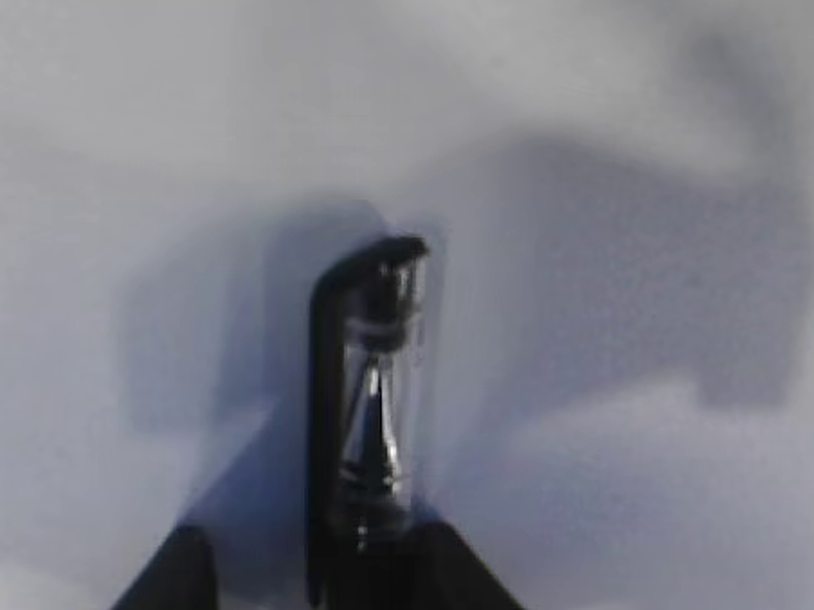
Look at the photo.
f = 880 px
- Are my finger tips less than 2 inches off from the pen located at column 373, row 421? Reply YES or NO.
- YES
